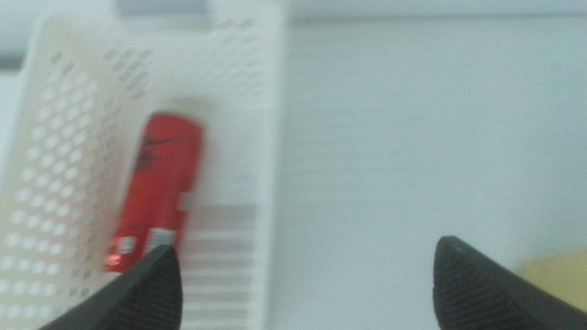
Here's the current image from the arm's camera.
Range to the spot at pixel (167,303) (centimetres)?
10.7 centimeters.

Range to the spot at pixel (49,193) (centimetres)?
30.5 centimeters.

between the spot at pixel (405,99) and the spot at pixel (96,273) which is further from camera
The spot at pixel (405,99).

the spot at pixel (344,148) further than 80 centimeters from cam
No.

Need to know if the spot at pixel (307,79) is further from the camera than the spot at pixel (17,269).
Yes.

